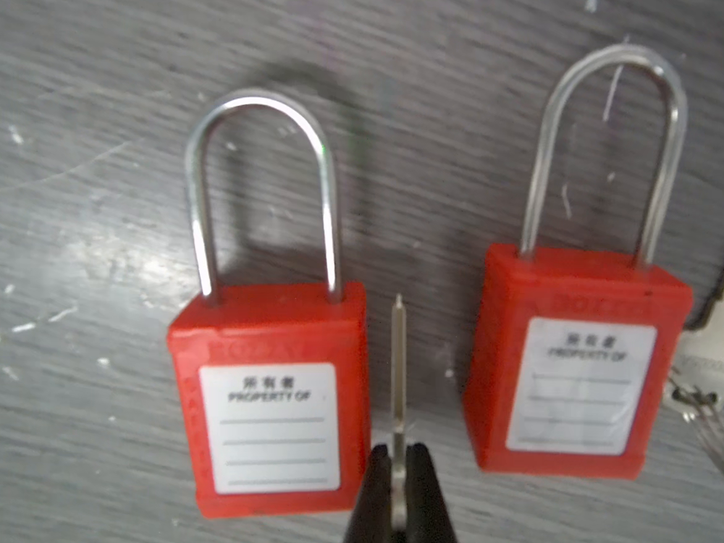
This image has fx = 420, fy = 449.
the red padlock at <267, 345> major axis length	8.7 centimetres.
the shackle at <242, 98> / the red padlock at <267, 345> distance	4.7 centimetres.
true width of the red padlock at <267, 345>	3.8 centimetres.
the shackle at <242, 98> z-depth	8.4 centimetres.
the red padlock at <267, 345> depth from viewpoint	8.4 centimetres.
